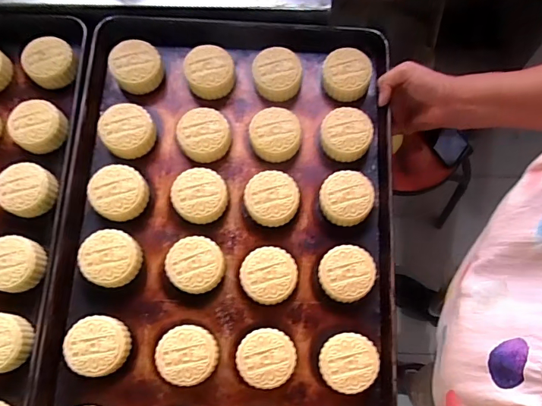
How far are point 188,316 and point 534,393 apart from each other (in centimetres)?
38.1

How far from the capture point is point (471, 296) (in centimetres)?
33.7

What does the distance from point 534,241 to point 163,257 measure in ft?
1.33

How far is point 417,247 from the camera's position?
4.714 ft

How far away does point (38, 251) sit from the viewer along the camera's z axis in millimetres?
539

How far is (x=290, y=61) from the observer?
59.0 centimetres

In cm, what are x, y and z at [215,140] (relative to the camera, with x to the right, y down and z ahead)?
(-6.8, -7.6, 55.4)

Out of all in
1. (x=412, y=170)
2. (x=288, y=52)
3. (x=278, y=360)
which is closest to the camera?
(x=278, y=360)

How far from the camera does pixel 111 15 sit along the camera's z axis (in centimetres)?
62.1

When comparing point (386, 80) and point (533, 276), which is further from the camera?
point (386, 80)

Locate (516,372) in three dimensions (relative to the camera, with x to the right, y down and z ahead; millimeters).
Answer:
(154, 106, 245)

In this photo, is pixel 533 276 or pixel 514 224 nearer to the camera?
pixel 533 276

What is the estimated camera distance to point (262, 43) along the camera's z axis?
24.38 inches

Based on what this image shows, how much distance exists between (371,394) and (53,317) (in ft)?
1.24

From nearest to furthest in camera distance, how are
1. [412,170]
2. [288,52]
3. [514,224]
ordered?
[514,224] < [288,52] < [412,170]

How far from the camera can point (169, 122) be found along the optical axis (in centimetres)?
59.3

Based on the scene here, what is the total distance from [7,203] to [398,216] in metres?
1.17

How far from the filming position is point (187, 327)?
483 millimetres

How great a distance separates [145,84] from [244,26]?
15.5cm

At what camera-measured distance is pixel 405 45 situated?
1224 millimetres

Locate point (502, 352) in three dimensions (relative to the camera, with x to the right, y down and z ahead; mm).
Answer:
(156, 101, 266)

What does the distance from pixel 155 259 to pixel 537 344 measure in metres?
0.42

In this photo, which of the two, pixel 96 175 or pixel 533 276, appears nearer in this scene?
pixel 533 276
